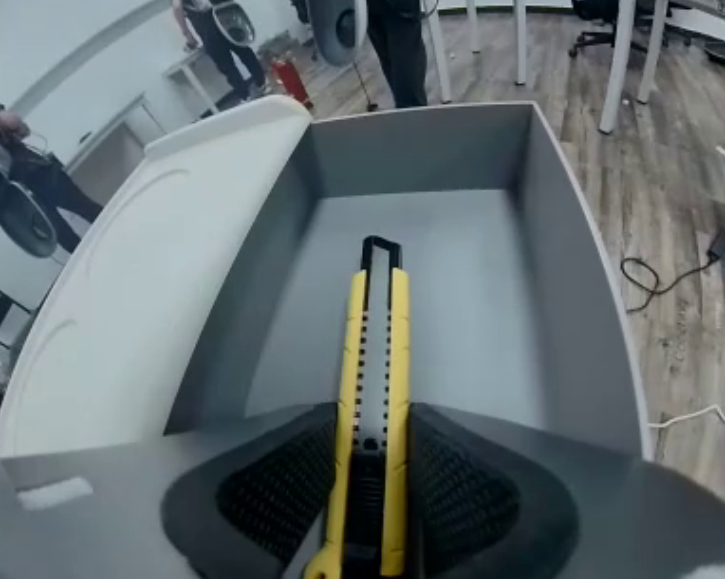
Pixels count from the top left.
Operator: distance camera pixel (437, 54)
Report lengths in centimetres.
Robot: Approximately 110 centimetres.
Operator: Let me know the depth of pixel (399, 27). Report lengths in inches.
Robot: 32 inches.
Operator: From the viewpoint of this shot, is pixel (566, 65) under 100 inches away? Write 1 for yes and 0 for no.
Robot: 1
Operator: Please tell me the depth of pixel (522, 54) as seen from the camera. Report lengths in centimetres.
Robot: 108 centimetres from the camera.
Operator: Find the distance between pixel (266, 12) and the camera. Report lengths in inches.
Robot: Close to 92 inches.
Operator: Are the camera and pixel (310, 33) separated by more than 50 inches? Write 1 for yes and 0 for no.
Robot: 1
